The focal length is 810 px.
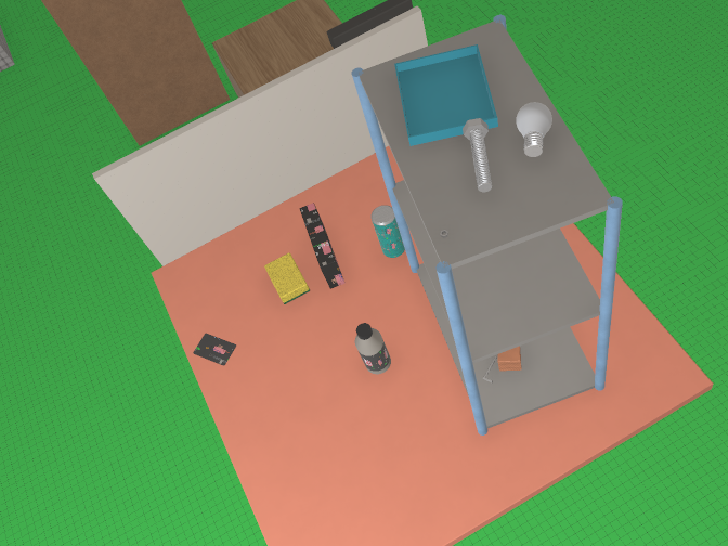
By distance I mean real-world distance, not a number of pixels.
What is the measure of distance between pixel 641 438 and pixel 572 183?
1.477 meters

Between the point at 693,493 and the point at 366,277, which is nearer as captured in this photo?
the point at 366,277

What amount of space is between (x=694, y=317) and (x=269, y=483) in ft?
5.041

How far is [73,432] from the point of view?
2.741 meters

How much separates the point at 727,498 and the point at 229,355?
4.690ft

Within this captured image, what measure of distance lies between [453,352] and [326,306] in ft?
1.016

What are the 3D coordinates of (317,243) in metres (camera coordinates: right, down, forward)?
(-0.100, -0.065, 1.751)

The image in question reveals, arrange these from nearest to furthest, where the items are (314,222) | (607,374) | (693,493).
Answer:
(607,374), (314,222), (693,493)

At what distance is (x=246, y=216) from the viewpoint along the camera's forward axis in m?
2.260

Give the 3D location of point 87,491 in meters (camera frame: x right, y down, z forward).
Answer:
(-0.886, 0.699, 2.616)

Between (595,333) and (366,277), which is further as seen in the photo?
(366,277)

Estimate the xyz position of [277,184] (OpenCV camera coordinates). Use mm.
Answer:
(-236, -242, 2226)

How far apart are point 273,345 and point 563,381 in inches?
24.24

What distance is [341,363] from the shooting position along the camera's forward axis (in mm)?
1689

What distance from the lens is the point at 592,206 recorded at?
1.057 meters

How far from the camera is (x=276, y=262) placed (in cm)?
182.2

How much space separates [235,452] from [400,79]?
82.6cm

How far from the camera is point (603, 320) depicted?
1.304 metres

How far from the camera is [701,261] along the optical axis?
2.581 metres

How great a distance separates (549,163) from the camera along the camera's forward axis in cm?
110.9

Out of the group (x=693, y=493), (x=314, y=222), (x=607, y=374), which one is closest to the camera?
(x=607, y=374)

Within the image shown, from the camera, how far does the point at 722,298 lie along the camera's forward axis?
2.499m
